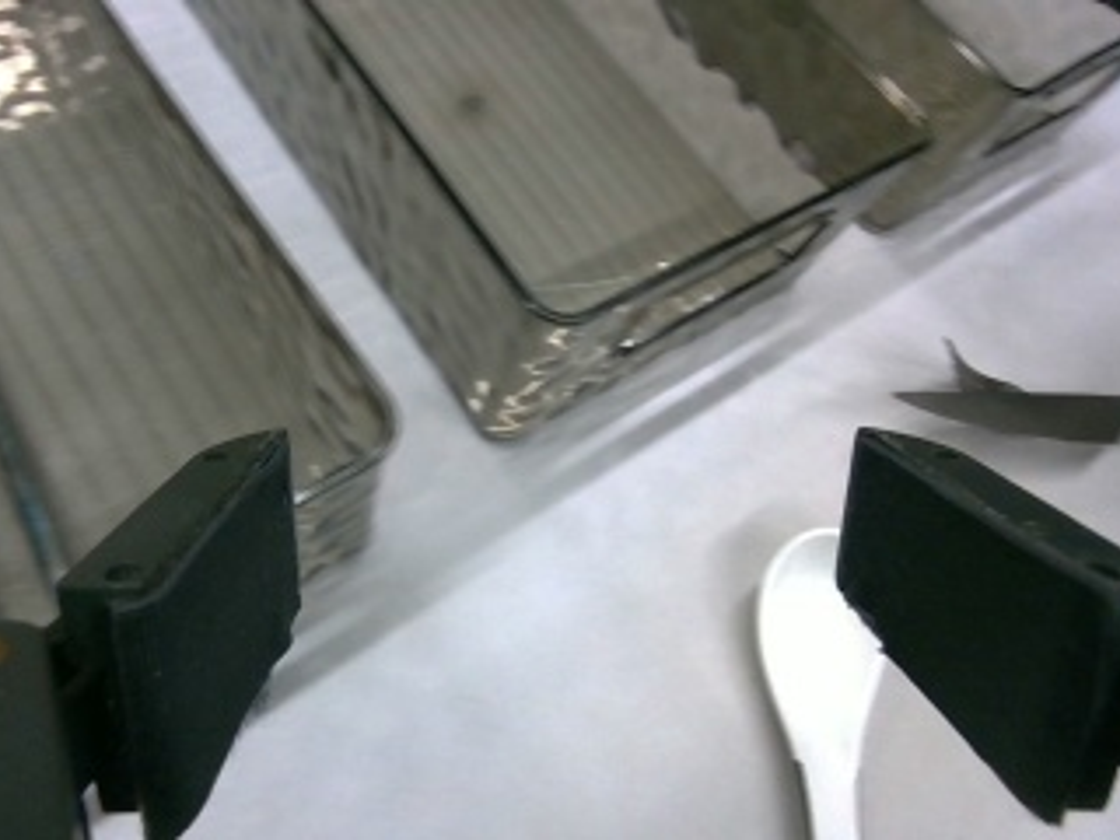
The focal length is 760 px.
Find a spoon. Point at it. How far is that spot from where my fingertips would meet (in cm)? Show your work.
Where the fingertips would meet: pixel (575, 471), depth ≈ 11.4 cm
Spoon: pixel (817, 642), depth ≈ 23.8 cm
Ahead = object depth − fingertip depth = 23.8 − 11.4 = 12.4 cm
Right of the fingertips ≈ 8.6 cm
Down from the fingertips ≈ 6.2 cm
Straight-line distance = √(ahead² + right² + down²) = √(12.4² + 8.6² + 6.2²) = 16.3 cm
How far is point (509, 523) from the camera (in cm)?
23.5
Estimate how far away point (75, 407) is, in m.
0.221
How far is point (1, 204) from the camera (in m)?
0.244
